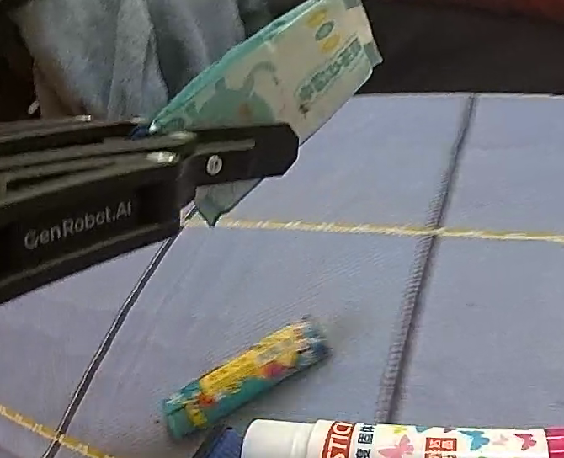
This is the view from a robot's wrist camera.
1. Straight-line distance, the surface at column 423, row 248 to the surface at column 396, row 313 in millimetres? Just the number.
43
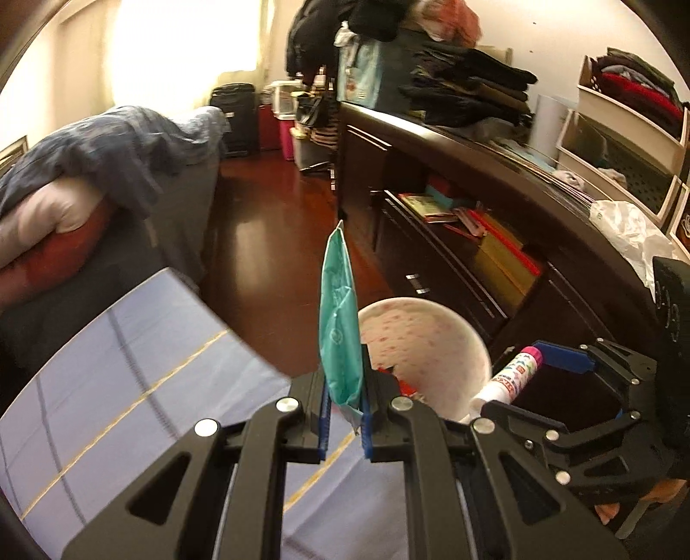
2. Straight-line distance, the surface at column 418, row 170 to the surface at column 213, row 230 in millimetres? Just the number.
1054
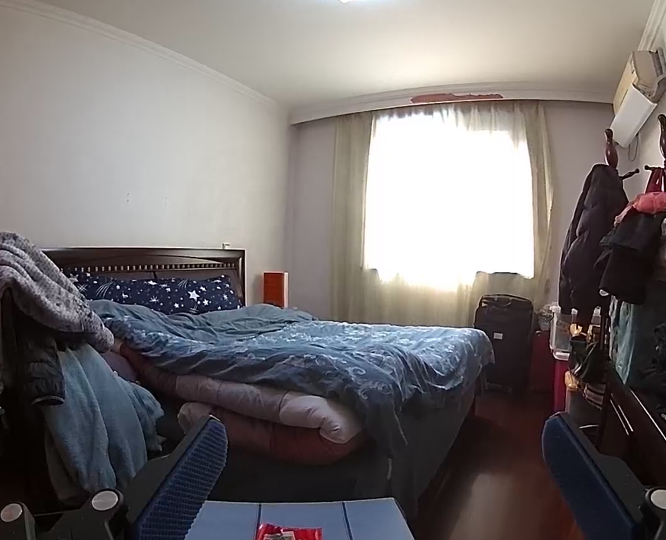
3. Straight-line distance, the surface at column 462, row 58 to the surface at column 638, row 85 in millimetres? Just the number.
1396
